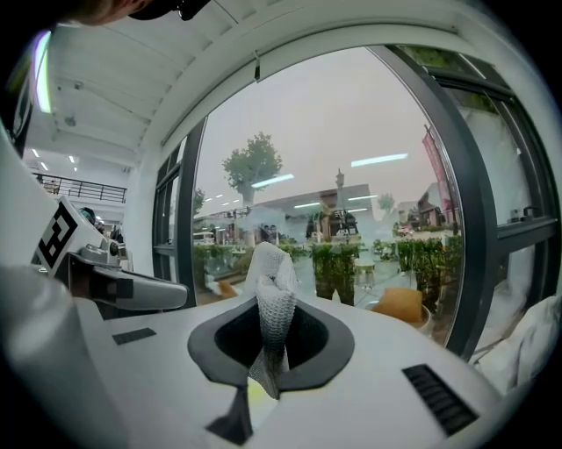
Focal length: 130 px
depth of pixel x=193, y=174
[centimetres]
101.9 cm

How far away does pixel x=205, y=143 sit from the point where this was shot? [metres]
1.057 m

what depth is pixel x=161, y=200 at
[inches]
51.4 in

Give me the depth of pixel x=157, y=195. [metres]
1.333 m

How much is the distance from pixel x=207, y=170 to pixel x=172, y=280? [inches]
53.2 in

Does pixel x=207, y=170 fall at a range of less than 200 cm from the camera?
yes

